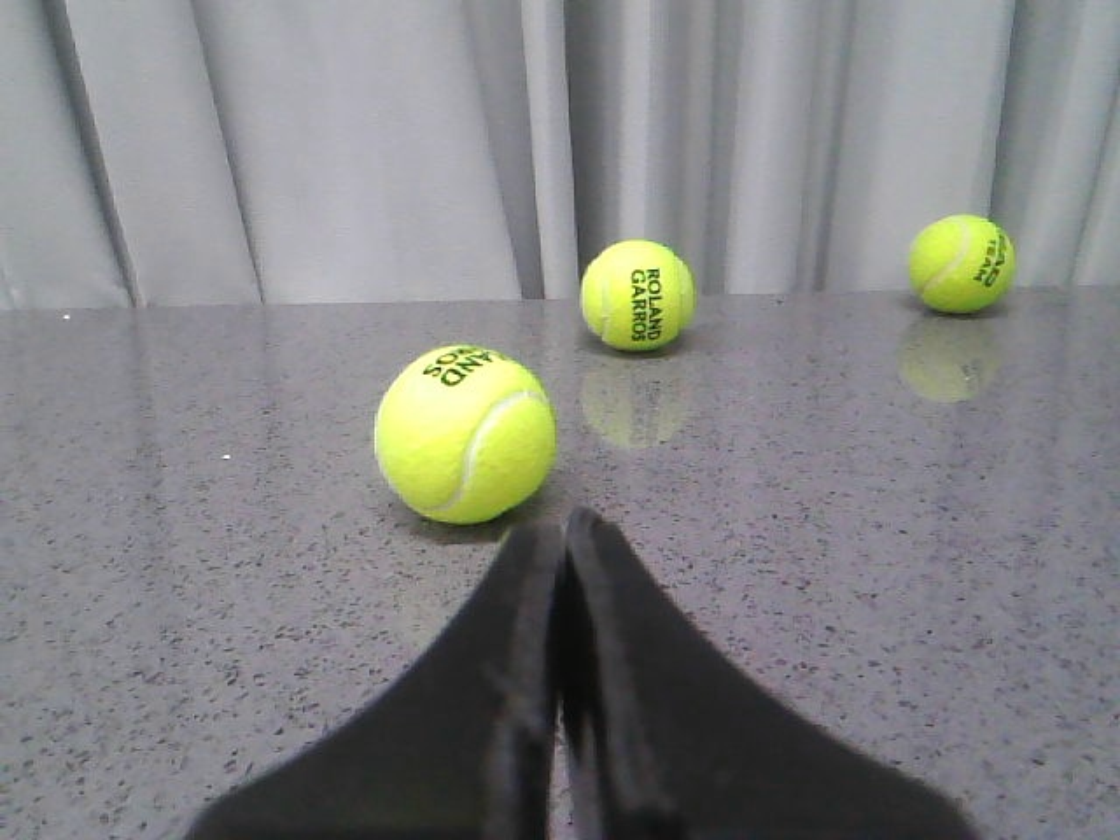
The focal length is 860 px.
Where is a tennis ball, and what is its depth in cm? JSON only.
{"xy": [464, 427], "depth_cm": 30.1}
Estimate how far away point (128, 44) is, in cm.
59.0
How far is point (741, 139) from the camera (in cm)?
62.7
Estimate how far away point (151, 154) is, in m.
0.620
